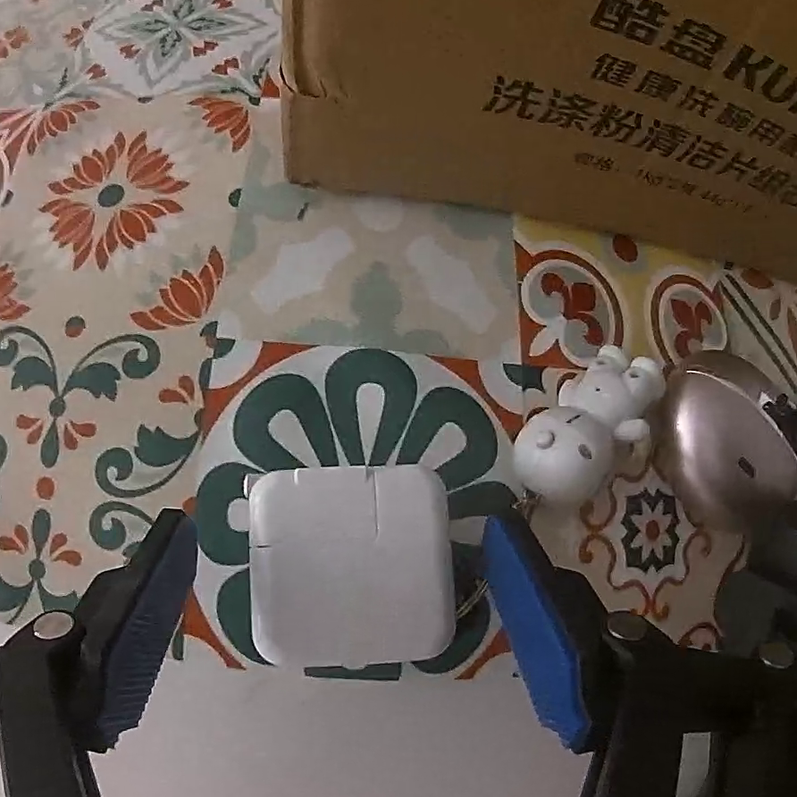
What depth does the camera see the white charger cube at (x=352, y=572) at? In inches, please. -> I'd estimate 4.3in.
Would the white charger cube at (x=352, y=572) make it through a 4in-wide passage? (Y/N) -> Y
